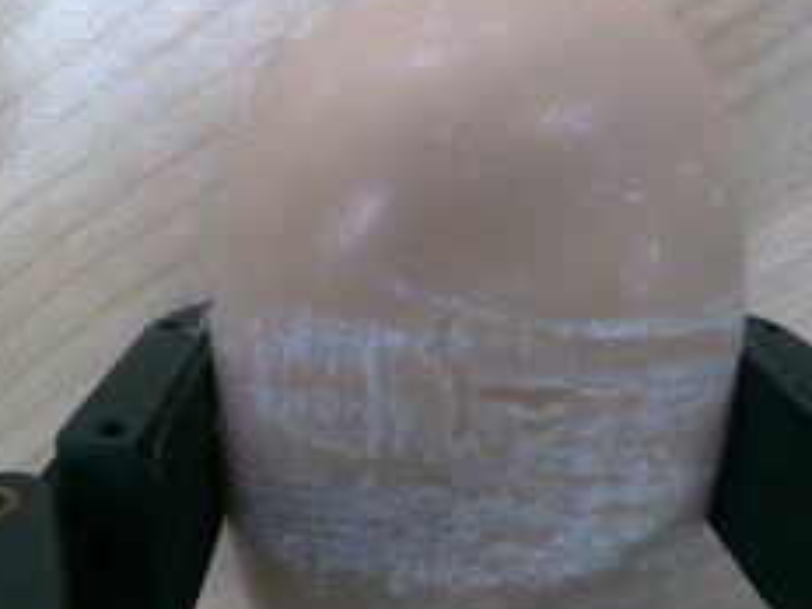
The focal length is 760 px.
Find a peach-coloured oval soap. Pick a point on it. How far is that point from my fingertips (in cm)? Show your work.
Where the fingertips would meet: pixel (446, 397), depth ≈ 11.4 cm
Peach-coloured oval soap: pixel (477, 316), depth ≈ 6.9 cm
Ahead = object depth − fingertip depth = 6.9 − 11.4 = -4.5 cm
Right of the fingertips ≈ -0.1 cm
Down from the fingertips ≈ -1.0 cm
Straight-line distance = √(ahead² + right² + down²) = √((-4.5)² + (-0.1)² + (-1.0)²) = 4.6 cm
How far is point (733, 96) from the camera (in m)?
0.09
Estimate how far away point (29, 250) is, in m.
0.10
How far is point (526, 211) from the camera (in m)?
0.07
